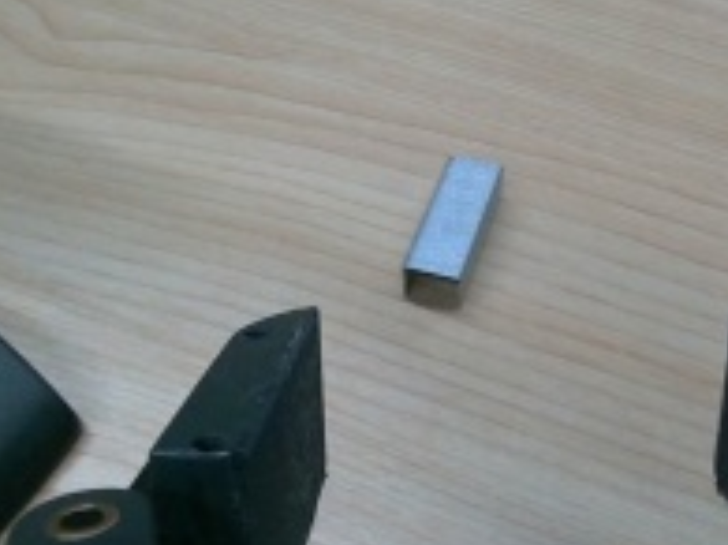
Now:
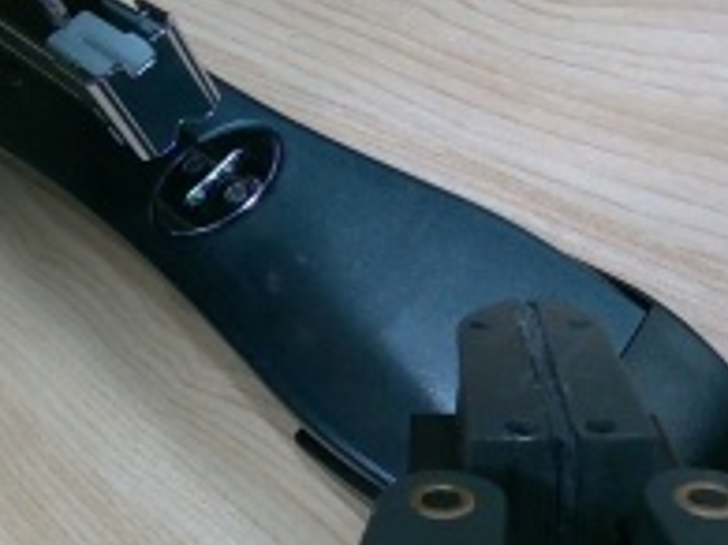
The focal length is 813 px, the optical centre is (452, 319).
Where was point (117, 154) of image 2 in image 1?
out of view
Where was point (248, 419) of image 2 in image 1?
out of view
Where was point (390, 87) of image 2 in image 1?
out of view
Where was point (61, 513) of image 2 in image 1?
out of view
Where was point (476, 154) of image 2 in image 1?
out of view
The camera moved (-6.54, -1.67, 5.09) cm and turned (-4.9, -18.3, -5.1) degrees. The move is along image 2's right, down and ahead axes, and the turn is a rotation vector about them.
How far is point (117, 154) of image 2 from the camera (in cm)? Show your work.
Match in image 1: out of view, so can't triangulate
Depth: about 15.6 cm
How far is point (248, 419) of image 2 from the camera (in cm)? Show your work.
Match in image 1: out of view, so can't triangulate
Depth: about 13.8 cm
